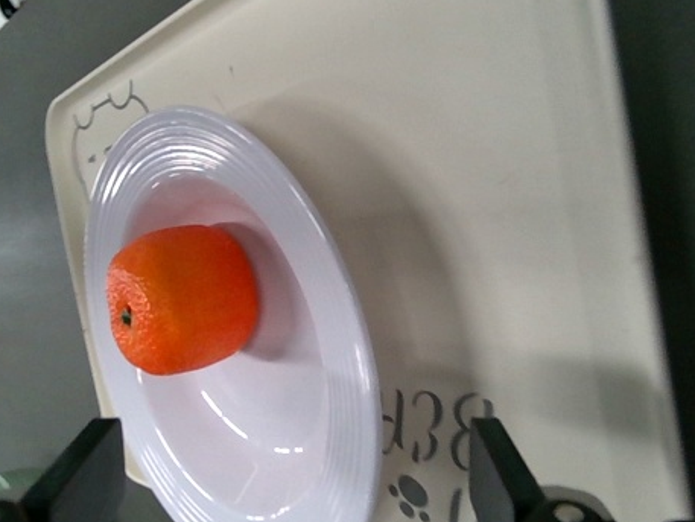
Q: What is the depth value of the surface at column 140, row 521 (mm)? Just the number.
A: 444
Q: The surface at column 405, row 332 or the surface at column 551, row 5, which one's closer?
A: surface at column 551, row 5
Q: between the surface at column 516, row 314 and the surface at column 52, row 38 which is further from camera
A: surface at column 52, row 38
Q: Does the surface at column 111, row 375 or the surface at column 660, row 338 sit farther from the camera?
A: surface at column 111, row 375
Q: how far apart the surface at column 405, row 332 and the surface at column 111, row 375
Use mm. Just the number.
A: 223
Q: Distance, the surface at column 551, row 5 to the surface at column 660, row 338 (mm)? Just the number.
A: 103
